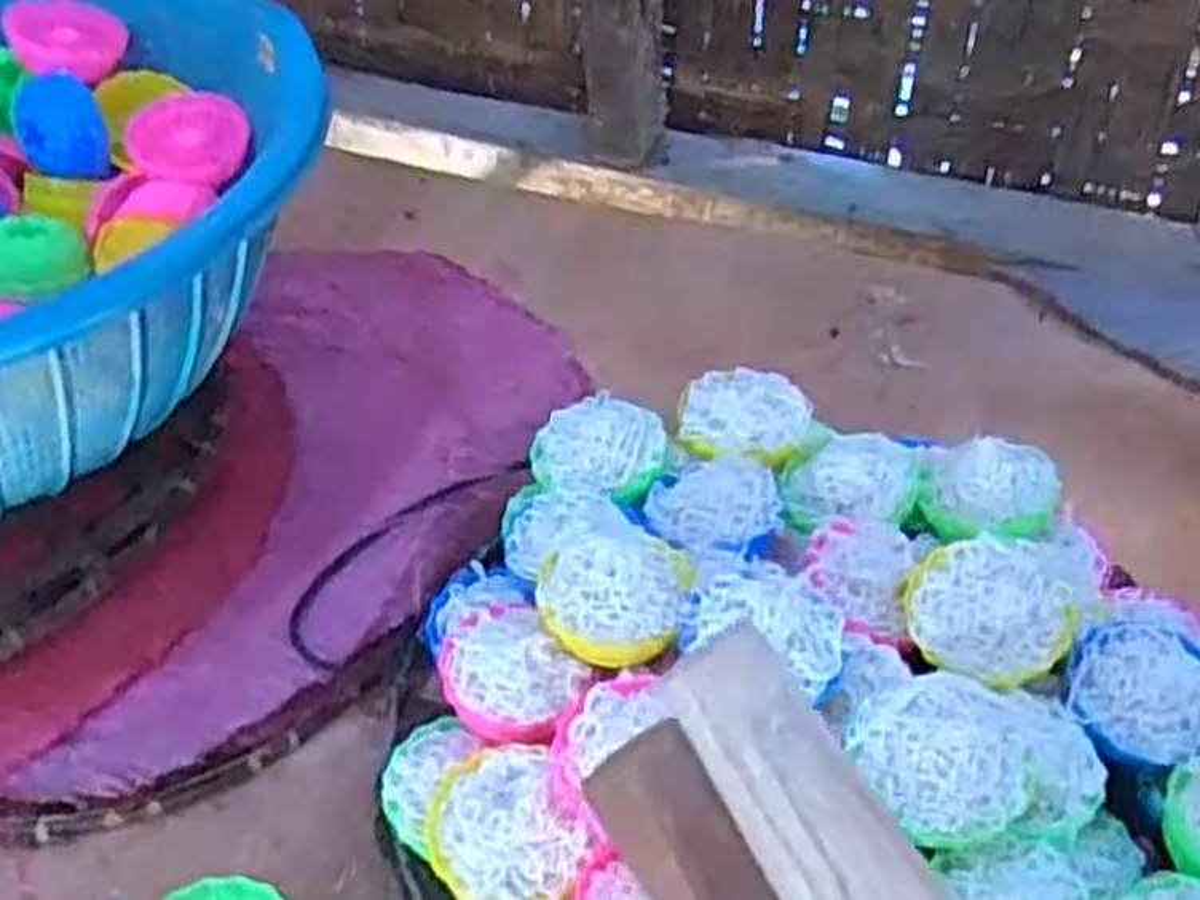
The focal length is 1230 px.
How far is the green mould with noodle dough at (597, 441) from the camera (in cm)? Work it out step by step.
Opposite edges: (529, 448), (667, 447)
Real span: about 6.2 cm
Span in the image = sqrt((667 - 529)^2 + (448 - 447)^2) = 138 px
Distance = focal length * real span / span in the image = 1230 * 6.2 / 138 = 55.3 cm
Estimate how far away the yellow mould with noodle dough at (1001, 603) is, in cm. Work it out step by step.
Opposite edges: (902, 611), (1080, 611)
Real span: about 7.0 cm
Span in the image = 1080 - 902 = 178 px
Distance = focal length * real span / span in the image = 1230 * 7.0 / 178 = 48.4 cm
